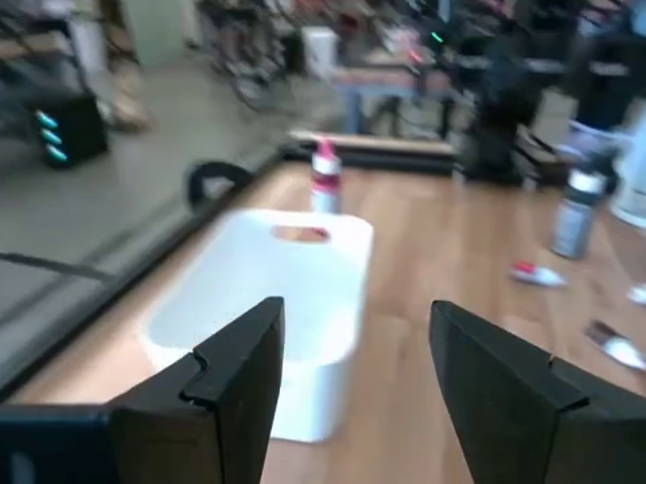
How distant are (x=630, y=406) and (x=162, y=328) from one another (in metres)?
0.284

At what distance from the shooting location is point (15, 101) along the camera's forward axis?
10.434 ft

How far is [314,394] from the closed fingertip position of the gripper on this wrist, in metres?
0.168

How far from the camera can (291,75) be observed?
18.300 ft

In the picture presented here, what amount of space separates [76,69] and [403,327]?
4151mm

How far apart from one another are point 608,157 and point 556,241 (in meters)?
0.233

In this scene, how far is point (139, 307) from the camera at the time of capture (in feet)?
1.413

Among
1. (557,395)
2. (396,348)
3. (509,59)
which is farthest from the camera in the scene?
(509,59)

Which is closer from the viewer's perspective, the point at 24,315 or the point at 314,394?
the point at 314,394

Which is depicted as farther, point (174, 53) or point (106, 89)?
point (174, 53)

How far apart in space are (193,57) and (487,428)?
21.539 ft

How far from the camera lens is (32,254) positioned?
225.5 centimetres

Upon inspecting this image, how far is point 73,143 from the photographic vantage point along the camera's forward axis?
335.7 centimetres

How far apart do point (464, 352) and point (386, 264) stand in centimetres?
40.9

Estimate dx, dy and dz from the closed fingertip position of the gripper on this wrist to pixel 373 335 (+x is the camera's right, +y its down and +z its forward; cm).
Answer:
(3.5, 6.4, 28.3)

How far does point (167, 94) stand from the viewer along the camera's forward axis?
17.247ft

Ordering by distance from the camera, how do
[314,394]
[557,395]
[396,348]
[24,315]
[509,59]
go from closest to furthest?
[557,395] → [314,394] → [396,348] → [509,59] → [24,315]

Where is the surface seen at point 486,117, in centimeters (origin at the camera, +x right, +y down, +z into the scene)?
(25.0, -19.0, 66.3)

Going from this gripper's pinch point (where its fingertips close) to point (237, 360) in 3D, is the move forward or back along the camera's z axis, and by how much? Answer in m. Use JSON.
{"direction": "back", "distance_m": 0.039}

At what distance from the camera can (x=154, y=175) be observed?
3242 mm

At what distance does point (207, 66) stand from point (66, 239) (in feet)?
13.840

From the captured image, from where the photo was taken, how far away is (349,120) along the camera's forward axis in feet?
5.934

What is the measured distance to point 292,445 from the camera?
295 millimetres

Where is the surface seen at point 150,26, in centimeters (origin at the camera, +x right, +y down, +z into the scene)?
(-219.2, -273.8, 552.5)

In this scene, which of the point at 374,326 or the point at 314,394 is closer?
the point at 314,394

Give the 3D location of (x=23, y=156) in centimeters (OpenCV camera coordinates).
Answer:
(-251.3, -71.7, 364.8)

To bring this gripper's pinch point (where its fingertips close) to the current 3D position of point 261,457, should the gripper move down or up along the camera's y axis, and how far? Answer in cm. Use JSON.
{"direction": "down", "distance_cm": 2.1}
